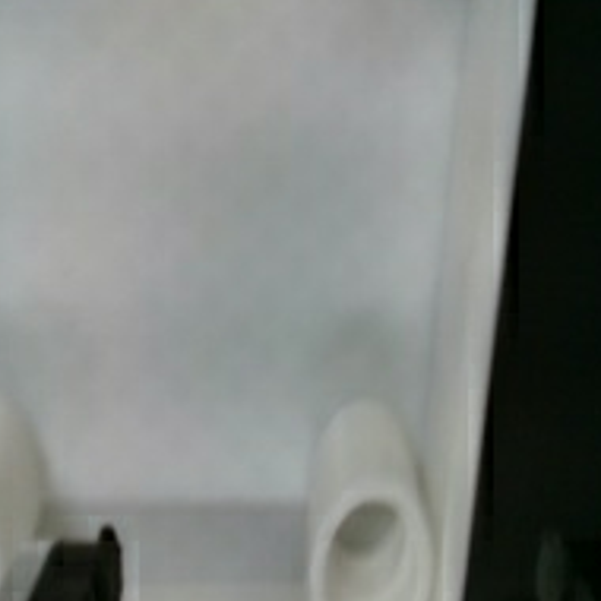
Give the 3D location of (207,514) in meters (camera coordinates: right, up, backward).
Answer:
(-0.030, -0.039, -0.160)

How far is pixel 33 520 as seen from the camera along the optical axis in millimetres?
150

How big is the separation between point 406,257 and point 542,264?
0.136 feet

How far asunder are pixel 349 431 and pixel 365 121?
51 millimetres

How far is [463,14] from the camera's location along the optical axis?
138mm

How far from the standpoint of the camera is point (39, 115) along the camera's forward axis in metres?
0.137

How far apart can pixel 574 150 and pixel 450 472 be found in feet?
0.211

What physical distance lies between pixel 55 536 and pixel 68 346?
37 mm

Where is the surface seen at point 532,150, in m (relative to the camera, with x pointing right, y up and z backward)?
(0.067, 0.024, -0.146)

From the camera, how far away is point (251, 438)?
15.6 cm

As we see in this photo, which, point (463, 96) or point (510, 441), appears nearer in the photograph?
point (463, 96)

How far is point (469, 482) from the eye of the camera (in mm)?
133

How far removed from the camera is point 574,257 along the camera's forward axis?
152mm

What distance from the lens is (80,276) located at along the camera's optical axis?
0.145 meters

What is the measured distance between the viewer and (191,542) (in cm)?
16.1

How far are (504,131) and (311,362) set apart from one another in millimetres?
65

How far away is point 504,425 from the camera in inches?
6.31

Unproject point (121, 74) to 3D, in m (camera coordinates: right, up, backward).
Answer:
(-0.049, 0.035, -0.136)

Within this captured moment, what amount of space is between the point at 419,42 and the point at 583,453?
9.4cm

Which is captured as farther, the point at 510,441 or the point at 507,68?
the point at 510,441
